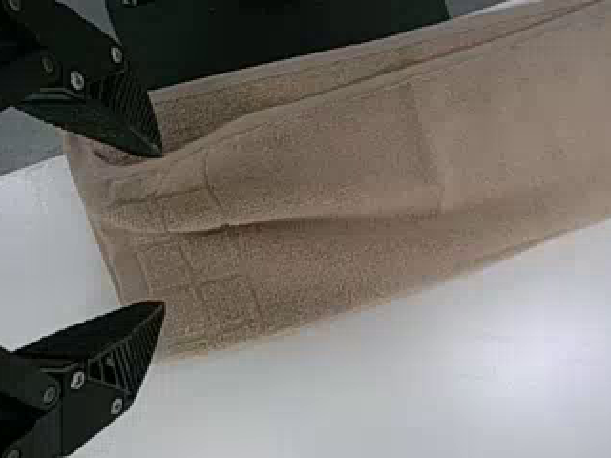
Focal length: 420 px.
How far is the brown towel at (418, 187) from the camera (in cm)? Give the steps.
Actual size ≈ 16.5 cm
Endpoints: (380, 43), (442, 277)
Size in the image = √((442 − 380)² + (277 − 43)²) = 242 px
Depth = focal length × actual size ÷ size in the image = 420 × 16.5 ÷ 242 = 28.6 cm
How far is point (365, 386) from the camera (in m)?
0.288
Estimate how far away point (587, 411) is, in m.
0.342
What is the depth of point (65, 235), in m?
0.233
